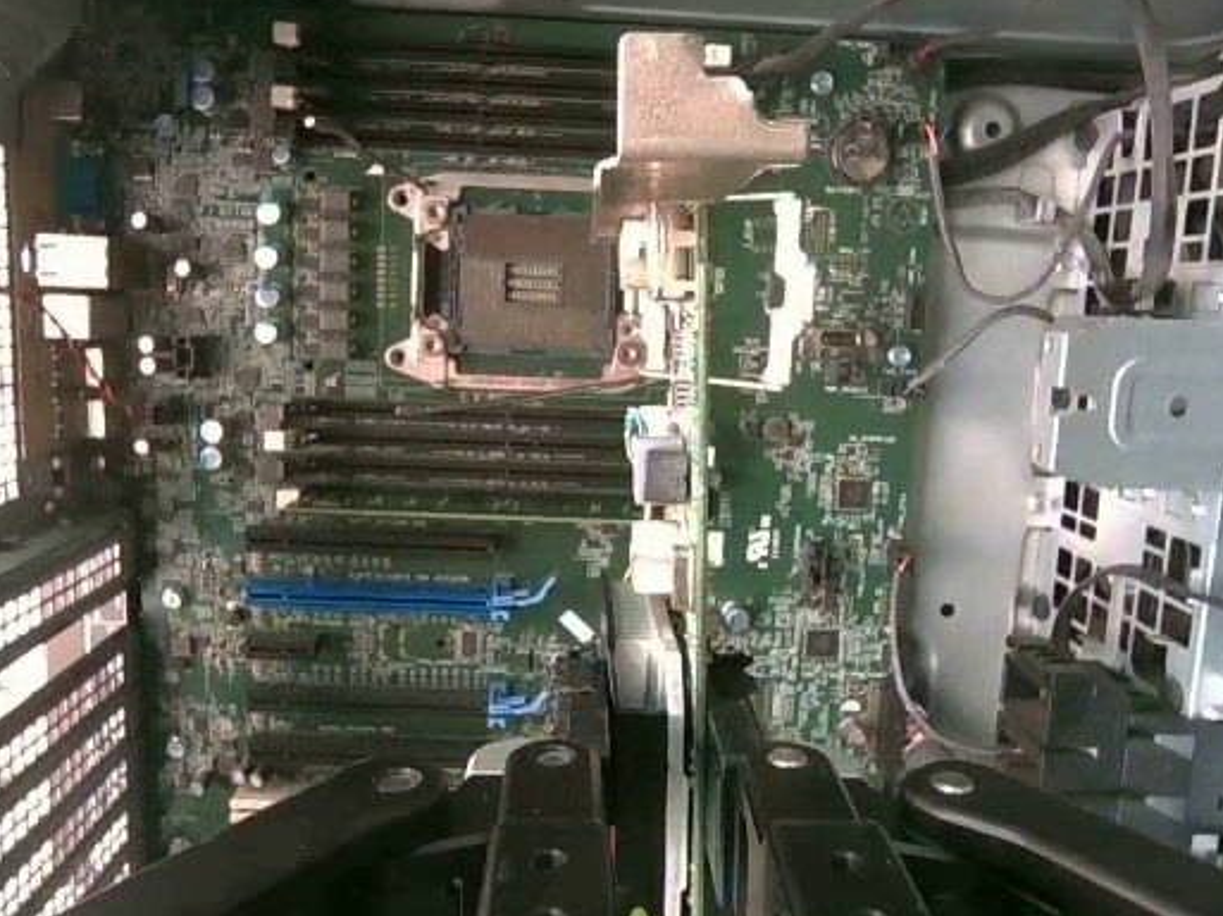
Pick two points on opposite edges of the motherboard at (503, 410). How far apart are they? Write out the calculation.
Physical span ≈ 27.8 cm
Edges: (133, 428), (904, 392)
Span in the image = √((904 - 133)² + (428 - 392)²) = 772 px
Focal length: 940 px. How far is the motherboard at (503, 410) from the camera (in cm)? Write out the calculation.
Distance = focal length × physical span / span in the image = 940 × 27.8 / 772 = 33.8 cm
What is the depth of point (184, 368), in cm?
33.0
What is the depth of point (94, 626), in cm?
31.7
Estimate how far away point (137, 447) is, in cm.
32.8
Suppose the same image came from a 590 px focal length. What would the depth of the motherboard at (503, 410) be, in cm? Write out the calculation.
Distance = focal length × physical span / span in the image = 590 × 27.8 / 772 = 21.2 cm
